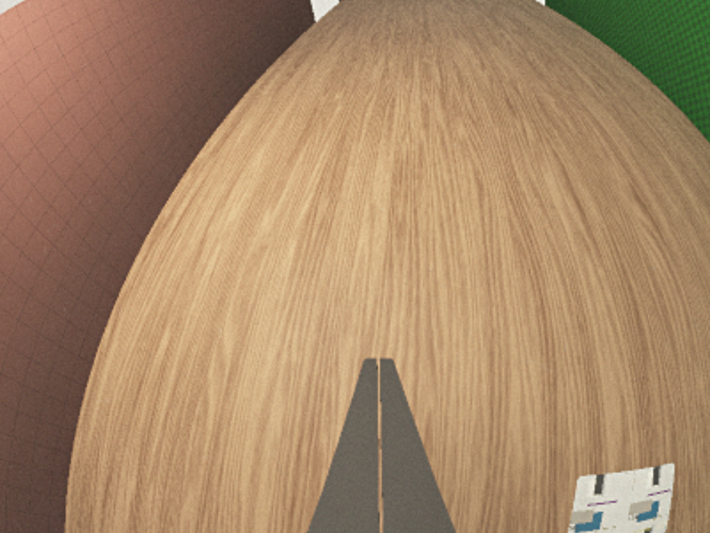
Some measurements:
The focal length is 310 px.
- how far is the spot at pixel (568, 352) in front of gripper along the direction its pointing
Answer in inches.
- Only counting the approach direction, the spot at pixel (568, 352) is forward of the fingertip plane by 1.7 inches.
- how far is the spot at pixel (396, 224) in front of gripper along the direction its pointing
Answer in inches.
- Only counting the approach direction, the spot at pixel (396, 224) is forward of the fingertip plane by 6.0 inches.
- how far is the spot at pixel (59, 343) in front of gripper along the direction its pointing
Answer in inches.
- Only counting the approach direction, the spot at pixel (59, 343) is forward of the fingertip plane by 3.5 inches.
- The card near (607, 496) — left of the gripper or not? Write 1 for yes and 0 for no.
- 0
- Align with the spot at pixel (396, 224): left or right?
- With the gripper as reference, the spot at pixel (396, 224) sits to the right.
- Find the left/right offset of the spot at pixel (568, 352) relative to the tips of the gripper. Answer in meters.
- The left-right offset of the spot at pixel (568, 352) with respect to the end effector is 0.129 meters to the right.
